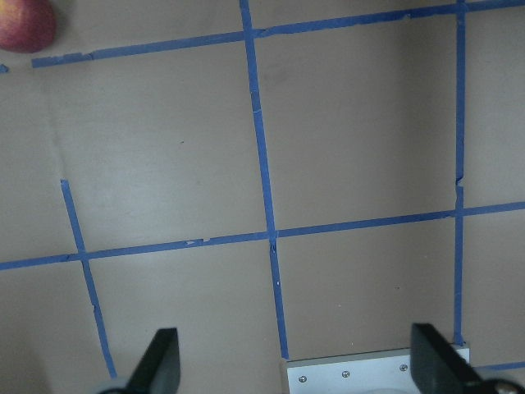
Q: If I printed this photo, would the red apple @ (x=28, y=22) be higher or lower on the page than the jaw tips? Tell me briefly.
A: In the photo, the red apple @ (x=28, y=22) appears higher than the jaw tips.
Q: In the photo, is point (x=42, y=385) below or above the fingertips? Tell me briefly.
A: Point (x=42, y=385) appears below the fingertips in the photo.
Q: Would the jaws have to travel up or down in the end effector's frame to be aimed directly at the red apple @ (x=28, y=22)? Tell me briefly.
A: Go up.
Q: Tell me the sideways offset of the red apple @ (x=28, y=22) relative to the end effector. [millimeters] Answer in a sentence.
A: Taken left-right from the claw, the red apple @ (x=28, y=22) is located 247 mm to the left.
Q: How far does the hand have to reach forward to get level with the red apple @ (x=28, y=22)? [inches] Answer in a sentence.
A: Moving straight along its axis, the tool tip reaches the level of the red apple @ (x=28, y=22) after 9.4 in.
